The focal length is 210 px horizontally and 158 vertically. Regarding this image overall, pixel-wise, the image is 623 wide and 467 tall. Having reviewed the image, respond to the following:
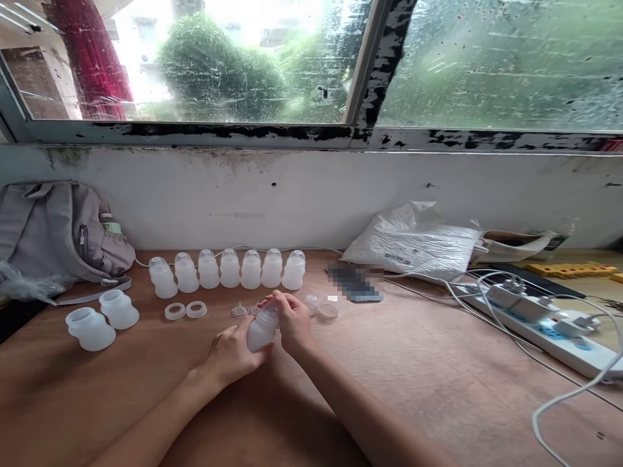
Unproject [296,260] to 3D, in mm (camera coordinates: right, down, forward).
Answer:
(-37, 84, 497)

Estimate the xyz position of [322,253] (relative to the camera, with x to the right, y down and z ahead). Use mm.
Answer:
(31, 89, 751)

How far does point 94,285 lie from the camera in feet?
1.255

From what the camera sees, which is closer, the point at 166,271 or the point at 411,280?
the point at 166,271

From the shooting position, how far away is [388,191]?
72.3 centimetres

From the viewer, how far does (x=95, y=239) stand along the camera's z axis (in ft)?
1.273

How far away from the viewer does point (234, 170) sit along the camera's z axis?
0.534 metres

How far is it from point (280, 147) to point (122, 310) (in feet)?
2.103

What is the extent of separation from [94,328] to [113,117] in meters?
2.457

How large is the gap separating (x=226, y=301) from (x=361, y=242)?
1.501 ft

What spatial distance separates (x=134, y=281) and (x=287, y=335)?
454 mm

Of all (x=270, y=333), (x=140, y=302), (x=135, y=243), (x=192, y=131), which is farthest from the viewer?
(x=135, y=243)

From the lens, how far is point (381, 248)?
689 mm

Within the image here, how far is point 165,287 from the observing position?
400 mm

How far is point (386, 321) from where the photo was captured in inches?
19.91

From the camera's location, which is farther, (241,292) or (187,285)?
(241,292)

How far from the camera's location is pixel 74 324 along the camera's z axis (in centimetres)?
23.2

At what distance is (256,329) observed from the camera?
31.1cm

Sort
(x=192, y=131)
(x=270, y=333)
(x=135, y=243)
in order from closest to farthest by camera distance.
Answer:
(x=270, y=333) → (x=192, y=131) → (x=135, y=243)

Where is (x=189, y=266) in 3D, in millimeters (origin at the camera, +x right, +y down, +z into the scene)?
(-271, 103, 413)

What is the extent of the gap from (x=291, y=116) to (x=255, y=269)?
53.2 cm

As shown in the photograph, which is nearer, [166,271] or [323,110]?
[166,271]

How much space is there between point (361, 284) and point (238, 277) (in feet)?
1.047
